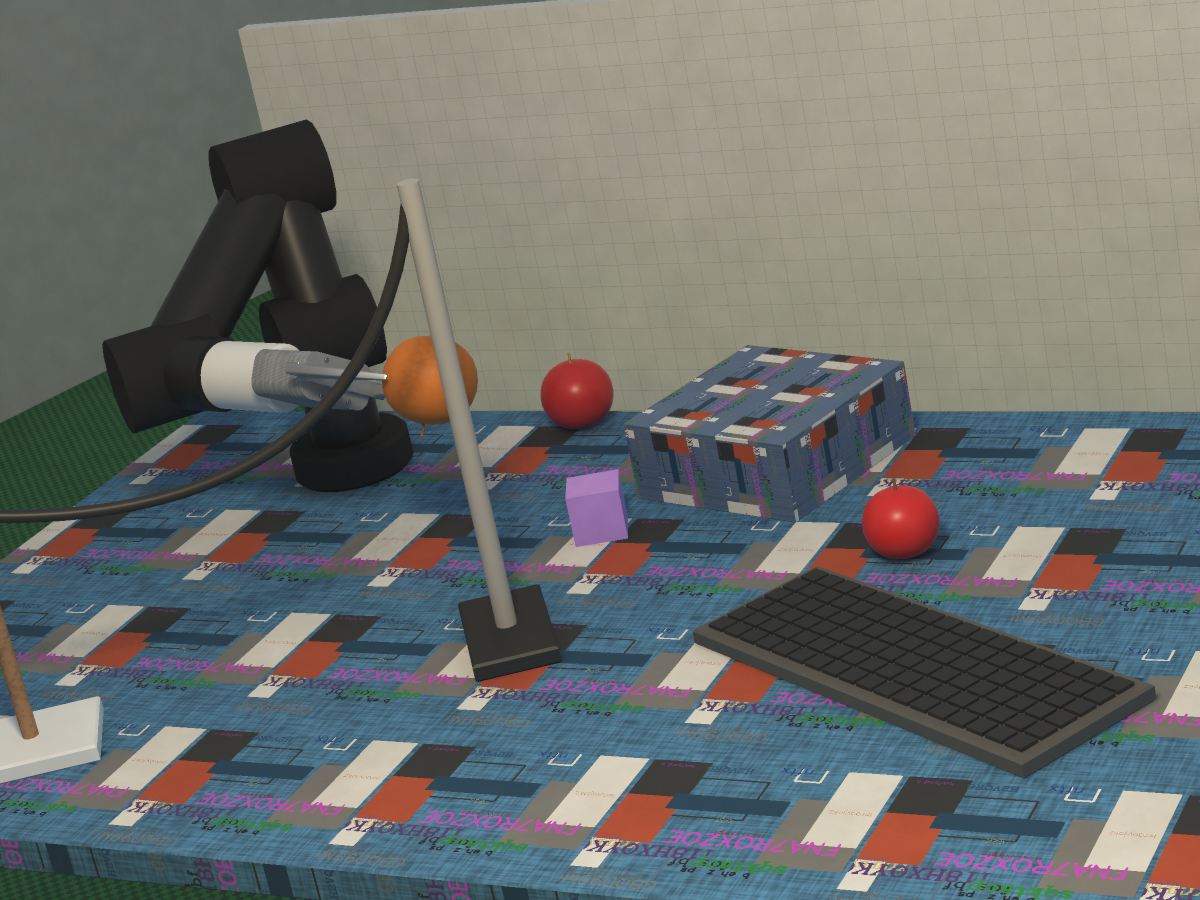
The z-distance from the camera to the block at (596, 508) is 8ft.
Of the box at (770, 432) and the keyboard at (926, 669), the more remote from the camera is the box.
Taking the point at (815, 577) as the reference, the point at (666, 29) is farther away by 2ft.
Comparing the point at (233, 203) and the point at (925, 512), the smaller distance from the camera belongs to the point at (925, 512).
